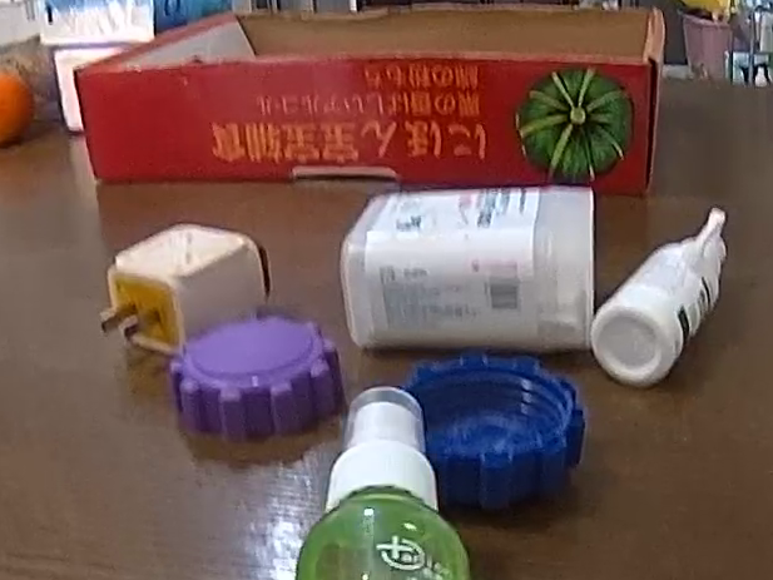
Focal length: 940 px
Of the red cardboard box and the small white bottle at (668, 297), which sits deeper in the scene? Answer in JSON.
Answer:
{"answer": "red cardboard box"}
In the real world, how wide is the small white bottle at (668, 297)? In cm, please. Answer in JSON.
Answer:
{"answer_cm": 2.8}
